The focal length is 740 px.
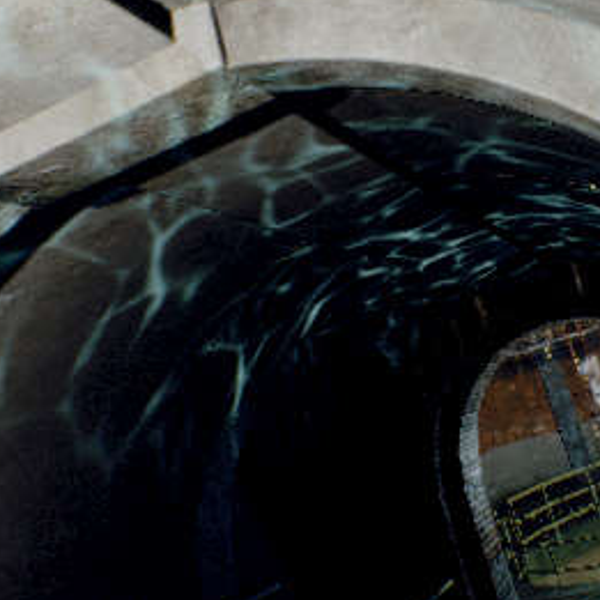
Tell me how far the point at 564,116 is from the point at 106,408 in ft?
11.7

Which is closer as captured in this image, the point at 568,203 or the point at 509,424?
the point at 568,203

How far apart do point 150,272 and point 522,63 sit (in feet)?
9.39

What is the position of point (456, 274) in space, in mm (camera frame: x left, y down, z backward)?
(-1560, -260, -7041)

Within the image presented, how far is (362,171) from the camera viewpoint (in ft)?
12.6

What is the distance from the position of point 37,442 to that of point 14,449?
14 centimetres

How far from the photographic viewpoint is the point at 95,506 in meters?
4.92

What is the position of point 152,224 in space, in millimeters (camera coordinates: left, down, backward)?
(701, -406, -3994)

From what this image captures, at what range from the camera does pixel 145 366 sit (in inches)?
193

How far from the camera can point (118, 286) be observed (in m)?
4.26

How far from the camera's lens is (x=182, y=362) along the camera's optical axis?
17.0ft

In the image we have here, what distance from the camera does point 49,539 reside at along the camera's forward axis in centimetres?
465

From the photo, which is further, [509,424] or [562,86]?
[509,424]

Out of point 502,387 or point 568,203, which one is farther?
point 502,387

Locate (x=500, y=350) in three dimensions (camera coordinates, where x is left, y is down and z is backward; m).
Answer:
(-2.54, 0.62, -8.97)

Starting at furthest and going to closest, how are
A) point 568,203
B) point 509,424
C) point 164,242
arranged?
point 509,424
point 568,203
point 164,242

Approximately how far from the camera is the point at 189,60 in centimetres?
239

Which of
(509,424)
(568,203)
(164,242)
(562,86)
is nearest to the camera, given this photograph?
(562,86)

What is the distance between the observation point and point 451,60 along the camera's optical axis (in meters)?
1.99

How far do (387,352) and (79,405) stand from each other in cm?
483

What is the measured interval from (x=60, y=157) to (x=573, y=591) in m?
12.1

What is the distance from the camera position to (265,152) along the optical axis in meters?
3.36

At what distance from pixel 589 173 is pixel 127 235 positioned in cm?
244
